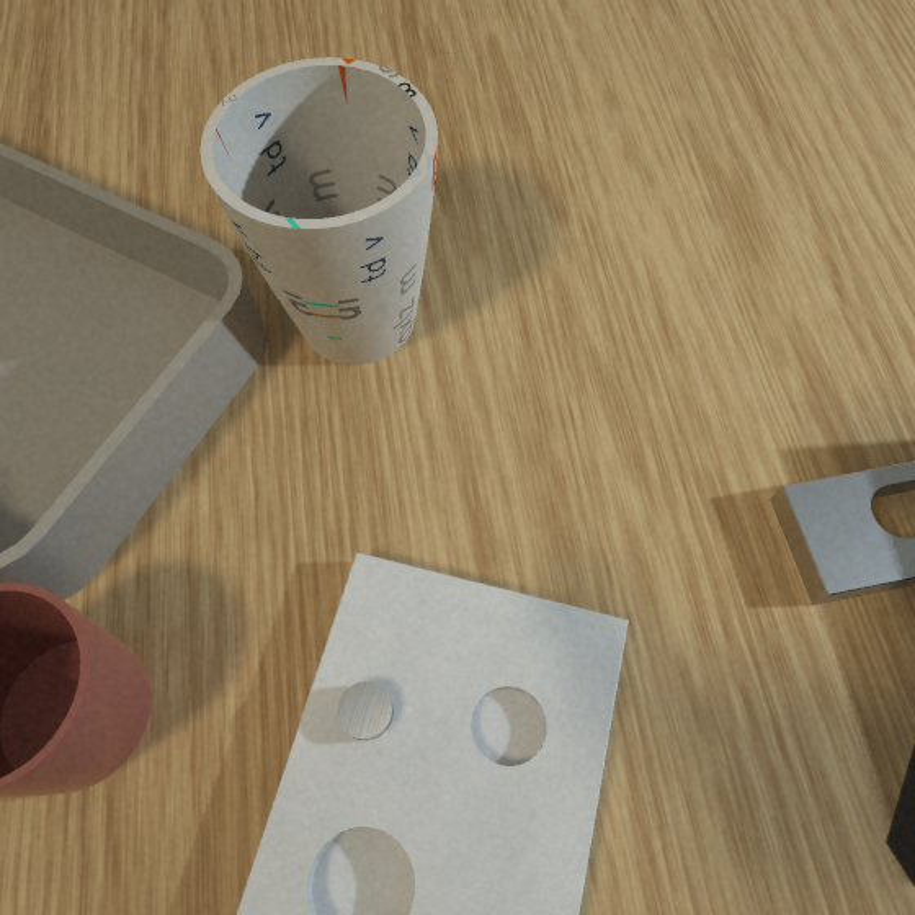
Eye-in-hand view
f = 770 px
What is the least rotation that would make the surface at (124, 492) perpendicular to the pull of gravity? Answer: 90 deg.
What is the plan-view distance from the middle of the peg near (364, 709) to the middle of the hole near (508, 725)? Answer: 4.6 centimetres.
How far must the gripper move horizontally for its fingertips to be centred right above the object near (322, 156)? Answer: 19.6 centimetres.
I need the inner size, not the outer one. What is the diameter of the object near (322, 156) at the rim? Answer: 6.7 centimetres.
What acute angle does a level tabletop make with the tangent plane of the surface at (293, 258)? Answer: 84 deg.
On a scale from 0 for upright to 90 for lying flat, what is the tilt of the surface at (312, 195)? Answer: 8 deg.
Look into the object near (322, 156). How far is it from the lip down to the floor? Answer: 8.6 centimetres.
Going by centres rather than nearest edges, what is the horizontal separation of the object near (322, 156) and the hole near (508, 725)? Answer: 17.8 centimetres.
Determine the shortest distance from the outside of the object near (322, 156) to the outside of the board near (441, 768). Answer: 8.2 centimetres.
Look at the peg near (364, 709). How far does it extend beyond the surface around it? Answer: 0.6 centimetres.
